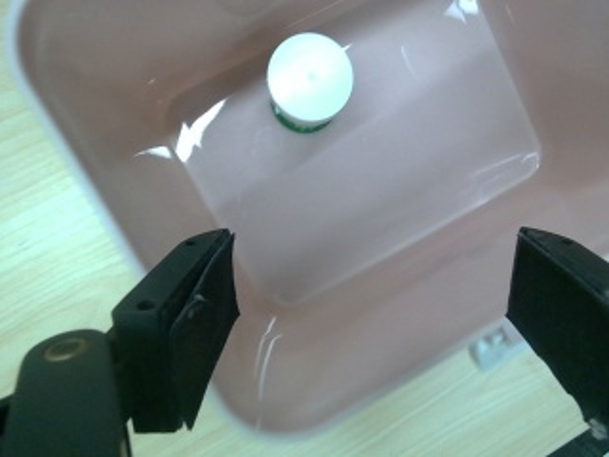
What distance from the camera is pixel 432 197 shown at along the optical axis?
0.256 metres

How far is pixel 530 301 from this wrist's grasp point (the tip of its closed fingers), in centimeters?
4.1

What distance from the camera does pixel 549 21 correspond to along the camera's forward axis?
220 mm

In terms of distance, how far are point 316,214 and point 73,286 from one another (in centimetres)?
14.8

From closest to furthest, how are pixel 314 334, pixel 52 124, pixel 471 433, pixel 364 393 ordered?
1. pixel 52 124
2. pixel 364 393
3. pixel 314 334
4. pixel 471 433

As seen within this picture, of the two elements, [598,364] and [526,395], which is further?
[526,395]

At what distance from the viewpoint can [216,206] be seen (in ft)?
0.810

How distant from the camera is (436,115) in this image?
25.1 centimetres

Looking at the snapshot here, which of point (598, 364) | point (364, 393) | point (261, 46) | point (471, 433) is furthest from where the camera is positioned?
point (471, 433)

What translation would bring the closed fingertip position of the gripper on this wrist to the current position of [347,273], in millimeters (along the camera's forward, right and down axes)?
(146, 9, 22)

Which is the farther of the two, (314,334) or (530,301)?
(314,334)

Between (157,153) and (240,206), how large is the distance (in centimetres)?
5.6

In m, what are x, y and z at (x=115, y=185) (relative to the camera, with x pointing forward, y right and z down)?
(0.139, -0.062, -0.014)

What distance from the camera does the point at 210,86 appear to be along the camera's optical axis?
9.41 inches

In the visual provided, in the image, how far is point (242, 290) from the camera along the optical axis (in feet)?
0.830

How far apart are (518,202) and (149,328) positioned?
242mm

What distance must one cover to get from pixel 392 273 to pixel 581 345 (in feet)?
0.550

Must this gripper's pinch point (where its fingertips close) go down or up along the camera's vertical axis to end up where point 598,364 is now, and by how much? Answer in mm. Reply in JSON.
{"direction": "down", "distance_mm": 18}

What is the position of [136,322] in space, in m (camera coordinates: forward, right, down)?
(0.067, -0.027, 0.015)

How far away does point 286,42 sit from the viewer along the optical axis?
0.623 feet

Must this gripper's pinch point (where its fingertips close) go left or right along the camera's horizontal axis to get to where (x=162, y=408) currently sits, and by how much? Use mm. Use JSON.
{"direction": "left", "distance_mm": 42}

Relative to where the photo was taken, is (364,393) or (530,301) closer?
(530,301)

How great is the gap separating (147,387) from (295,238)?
185mm

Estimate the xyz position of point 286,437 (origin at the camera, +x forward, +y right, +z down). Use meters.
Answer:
(0.135, -0.006, 0.068)

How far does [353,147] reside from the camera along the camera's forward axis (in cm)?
25.0

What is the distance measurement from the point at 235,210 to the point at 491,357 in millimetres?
159

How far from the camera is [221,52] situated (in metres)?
0.237
